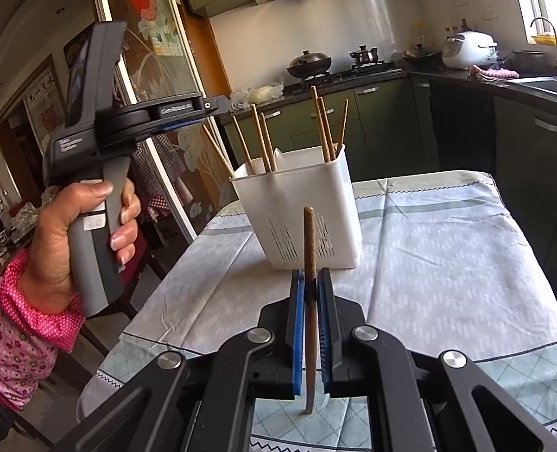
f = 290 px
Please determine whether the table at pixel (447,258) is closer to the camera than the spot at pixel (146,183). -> yes
